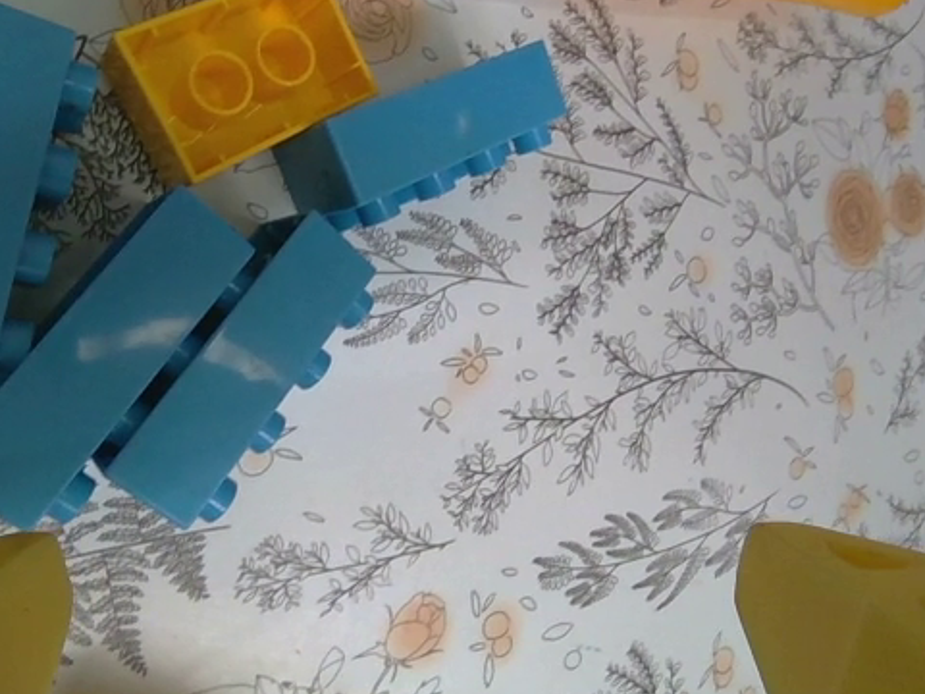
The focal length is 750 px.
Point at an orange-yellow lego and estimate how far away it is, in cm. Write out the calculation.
Location: (224, 76)
Opposite edges: (133, 120), (341, 15)
Apparent span = sqrt((341 - 133)^2 + (120 - 15)^2) = 233 px
Actual span ≈ 5.0 cm
Distance = focal length * actual span / apparent span = 750 * 5.0 / 233 = 16.1 cm
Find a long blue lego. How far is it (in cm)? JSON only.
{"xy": [6, 85], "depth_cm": 12.4}
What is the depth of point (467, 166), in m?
0.176
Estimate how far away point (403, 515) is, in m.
0.194
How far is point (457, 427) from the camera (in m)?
0.203
